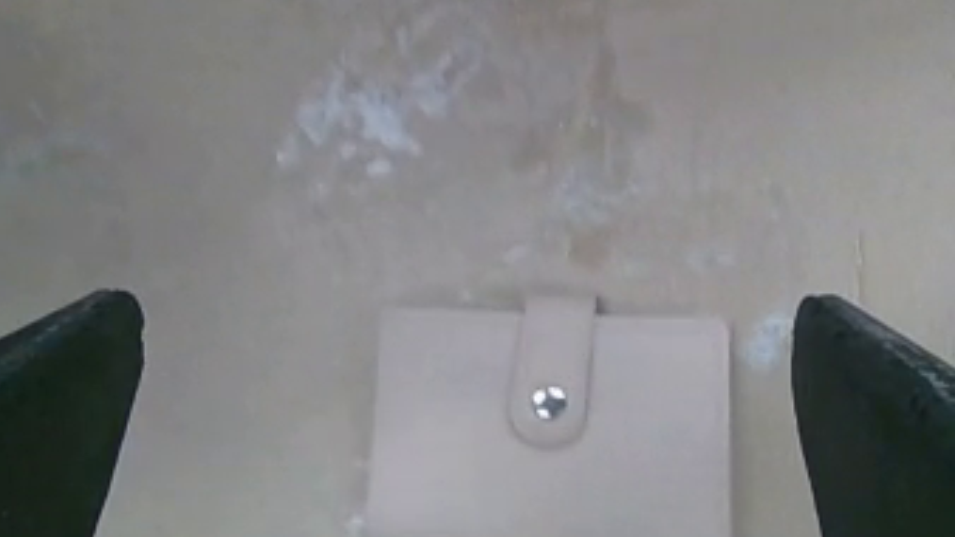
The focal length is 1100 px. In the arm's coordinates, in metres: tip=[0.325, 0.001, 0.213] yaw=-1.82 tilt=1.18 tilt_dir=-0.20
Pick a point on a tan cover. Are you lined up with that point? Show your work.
Tan cover: at (611, 487)
Spot straight below the gripper: (561, 437)
Error right in the image ≈ 0.014 m
Error up in the image ≈ -0.014 m
Image right, in the arm's axes = (cos(yaw), sin(yaw)) = (cos(-1.82), sin(-1.82)) = (-0.247, -0.969)
Image up, in the arm's axes = (-sin(yaw), cos(yaw)) = (0.969, -0.247)
Move = error right · image right + error up · image up = 0.014 · (-0.247, -0.969) + (-0.014) · (0.969, -0.247) = (-0.017, -0.010) m
New position = tip + move = (0.325, 0.001) + (-0.017, -0.010) = (0.308, -0.009) m
Distance to move = √((-0.017)² + (-0.010)²) = 0.01972 m
Lined up (within 0.02 m)? 0.01972 < 0.02, so yes
